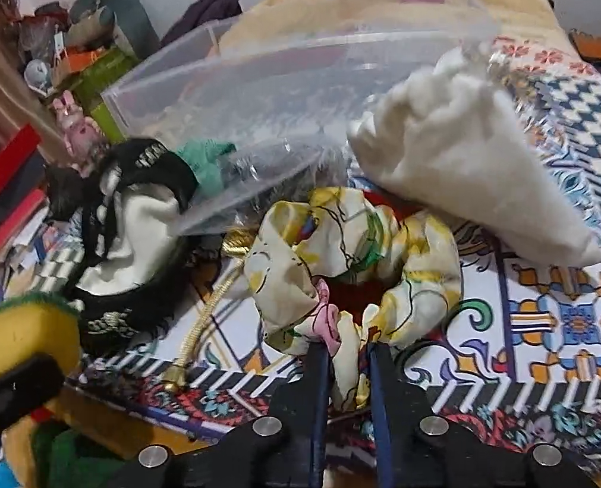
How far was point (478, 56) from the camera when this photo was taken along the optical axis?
108 millimetres

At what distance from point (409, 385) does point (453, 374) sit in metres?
0.042

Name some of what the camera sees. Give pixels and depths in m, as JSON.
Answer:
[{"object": "scrunchie", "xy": [349, 265], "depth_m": 0.133}]

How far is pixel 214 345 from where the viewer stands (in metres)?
0.163

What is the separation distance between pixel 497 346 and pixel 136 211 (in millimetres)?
176

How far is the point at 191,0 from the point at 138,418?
5.919 ft

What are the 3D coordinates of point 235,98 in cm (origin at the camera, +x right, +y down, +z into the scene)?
(-4.0, -8.6, 20.5)

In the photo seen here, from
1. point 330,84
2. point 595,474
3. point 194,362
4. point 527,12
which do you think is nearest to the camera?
point 595,474

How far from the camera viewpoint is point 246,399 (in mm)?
138

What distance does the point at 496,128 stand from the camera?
10.6 centimetres

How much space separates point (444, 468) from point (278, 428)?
37mm

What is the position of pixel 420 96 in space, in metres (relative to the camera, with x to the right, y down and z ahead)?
(0.041, -0.053, 0.118)

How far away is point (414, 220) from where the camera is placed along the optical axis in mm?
148

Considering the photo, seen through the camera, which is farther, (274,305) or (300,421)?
(274,305)

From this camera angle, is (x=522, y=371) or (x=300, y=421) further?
(x=522, y=371)

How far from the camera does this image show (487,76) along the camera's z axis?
105 millimetres

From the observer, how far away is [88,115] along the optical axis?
39.74 inches

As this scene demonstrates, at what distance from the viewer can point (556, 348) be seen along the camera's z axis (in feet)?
0.369
